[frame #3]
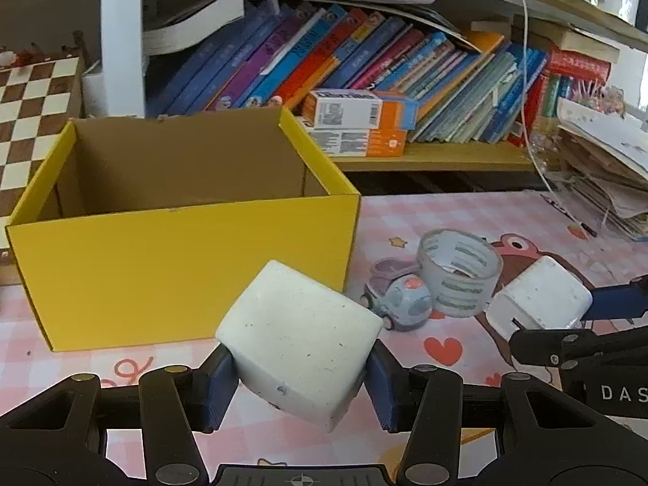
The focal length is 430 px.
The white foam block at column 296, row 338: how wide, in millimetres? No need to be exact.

52 millimetres

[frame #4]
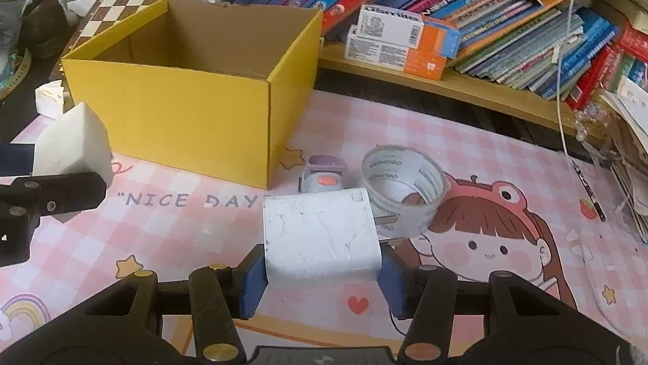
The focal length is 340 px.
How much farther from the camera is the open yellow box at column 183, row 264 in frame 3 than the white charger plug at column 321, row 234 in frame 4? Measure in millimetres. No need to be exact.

141 millimetres

